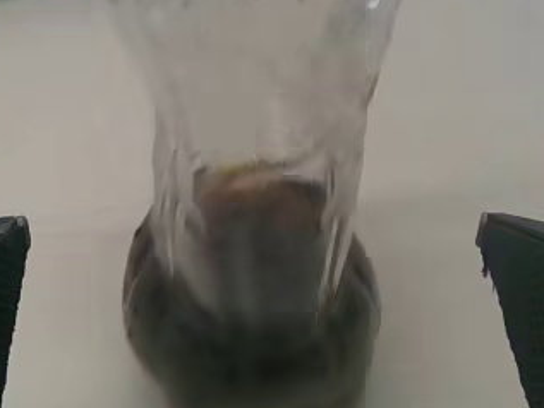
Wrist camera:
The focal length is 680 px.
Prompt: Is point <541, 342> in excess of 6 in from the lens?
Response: no

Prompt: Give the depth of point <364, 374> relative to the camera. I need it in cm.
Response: 17.2 cm

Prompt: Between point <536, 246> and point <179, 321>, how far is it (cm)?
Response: 8.6 cm

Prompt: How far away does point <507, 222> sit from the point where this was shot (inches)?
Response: 4.0 in

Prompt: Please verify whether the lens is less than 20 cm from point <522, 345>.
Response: yes

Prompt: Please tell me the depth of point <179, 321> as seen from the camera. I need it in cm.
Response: 15.5 cm

